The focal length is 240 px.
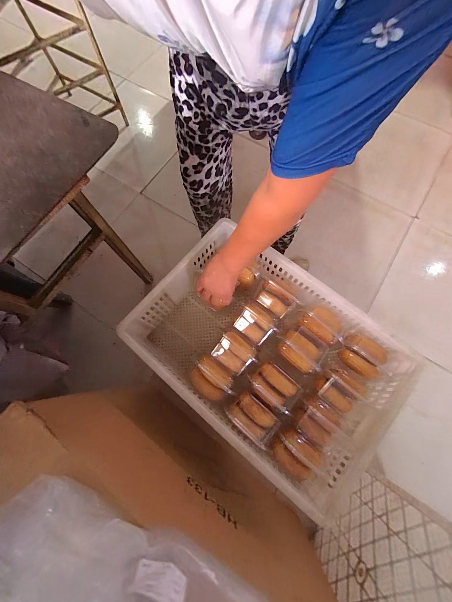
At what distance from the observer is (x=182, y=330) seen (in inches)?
28.23

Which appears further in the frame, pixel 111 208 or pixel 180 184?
pixel 180 184

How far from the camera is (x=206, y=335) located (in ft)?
2.321

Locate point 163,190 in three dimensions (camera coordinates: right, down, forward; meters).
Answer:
(-0.328, -0.575, 1.229)

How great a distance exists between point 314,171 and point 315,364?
42.0 centimetres

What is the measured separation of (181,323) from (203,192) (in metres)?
0.398

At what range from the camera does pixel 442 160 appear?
1288 mm

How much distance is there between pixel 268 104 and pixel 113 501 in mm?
673

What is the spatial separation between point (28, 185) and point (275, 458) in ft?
2.233

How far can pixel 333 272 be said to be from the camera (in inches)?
43.49

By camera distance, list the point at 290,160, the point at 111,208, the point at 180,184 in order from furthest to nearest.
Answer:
the point at 180,184, the point at 111,208, the point at 290,160

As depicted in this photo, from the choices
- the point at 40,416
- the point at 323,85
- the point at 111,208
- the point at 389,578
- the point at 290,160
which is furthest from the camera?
the point at 111,208

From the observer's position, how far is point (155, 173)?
1.227 metres

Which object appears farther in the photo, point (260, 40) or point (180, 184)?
point (180, 184)

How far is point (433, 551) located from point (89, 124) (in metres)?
0.939

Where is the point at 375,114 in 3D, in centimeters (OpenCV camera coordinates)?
(12.5, -15.7, 19.8)

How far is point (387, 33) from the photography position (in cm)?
15.0

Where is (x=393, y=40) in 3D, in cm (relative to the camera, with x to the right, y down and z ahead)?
(10.8, -16.9, 15.3)

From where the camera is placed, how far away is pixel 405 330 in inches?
40.07

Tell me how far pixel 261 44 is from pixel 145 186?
1153 millimetres

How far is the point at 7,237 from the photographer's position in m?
0.322

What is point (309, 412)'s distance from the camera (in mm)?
529

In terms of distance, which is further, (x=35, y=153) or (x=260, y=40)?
(x=35, y=153)
